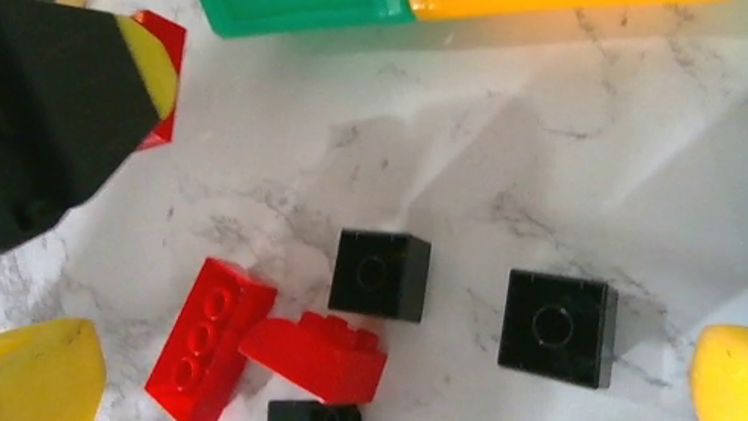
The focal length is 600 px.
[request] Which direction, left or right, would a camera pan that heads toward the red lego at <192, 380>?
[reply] left
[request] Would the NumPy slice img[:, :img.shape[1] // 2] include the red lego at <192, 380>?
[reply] yes
